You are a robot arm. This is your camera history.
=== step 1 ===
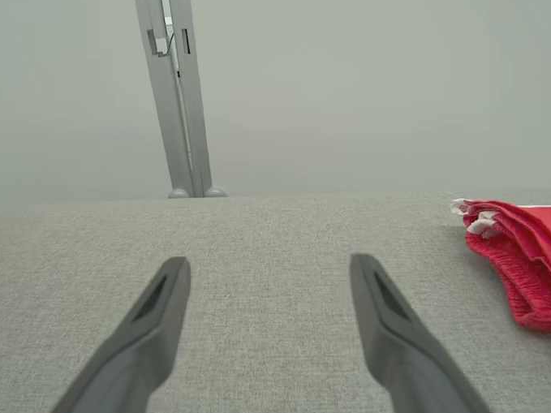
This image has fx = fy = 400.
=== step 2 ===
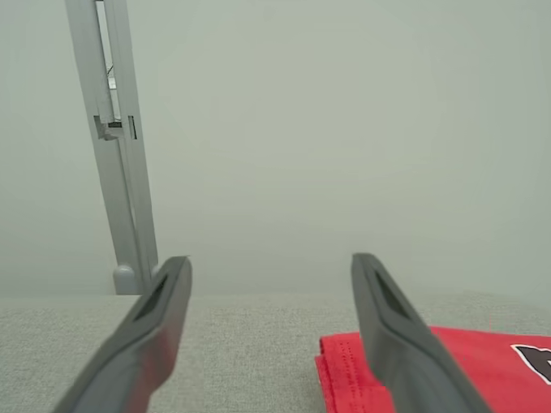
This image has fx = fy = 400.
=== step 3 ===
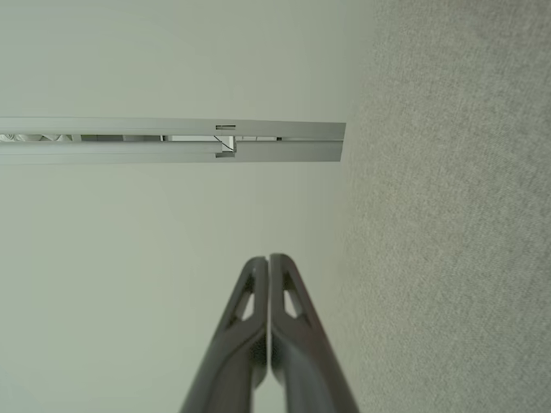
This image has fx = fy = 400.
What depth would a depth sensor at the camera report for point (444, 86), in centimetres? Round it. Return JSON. {"estimate_cm": 24}
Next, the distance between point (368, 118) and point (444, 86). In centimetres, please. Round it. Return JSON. {"estimate_cm": 11}
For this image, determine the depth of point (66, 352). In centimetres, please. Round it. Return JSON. {"estimate_cm": 92}
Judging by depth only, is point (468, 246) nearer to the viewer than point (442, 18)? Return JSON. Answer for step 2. {"estimate": false}
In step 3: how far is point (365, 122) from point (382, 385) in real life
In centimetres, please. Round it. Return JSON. {"estimate_cm": 22}
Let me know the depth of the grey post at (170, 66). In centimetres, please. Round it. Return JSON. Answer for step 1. {"estimate_cm": 64}
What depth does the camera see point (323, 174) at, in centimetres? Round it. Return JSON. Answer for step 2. {"estimate_cm": 66}
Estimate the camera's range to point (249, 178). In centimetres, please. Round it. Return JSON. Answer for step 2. {"estimate_cm": 65}
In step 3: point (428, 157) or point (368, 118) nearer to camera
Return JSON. {"estimate": "point (428, 157)"}
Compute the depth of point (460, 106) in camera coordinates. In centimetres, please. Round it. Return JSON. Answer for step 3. {"estimate_cm": 22}
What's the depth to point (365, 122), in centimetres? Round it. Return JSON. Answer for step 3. {"estimate_cm": 36}
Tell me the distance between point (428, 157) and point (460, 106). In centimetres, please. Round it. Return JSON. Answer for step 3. {"estimate_cm": 4}
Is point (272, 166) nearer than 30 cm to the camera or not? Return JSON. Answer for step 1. {"estimate": false}
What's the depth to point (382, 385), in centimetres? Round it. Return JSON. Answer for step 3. {"estimate_cm": 30}
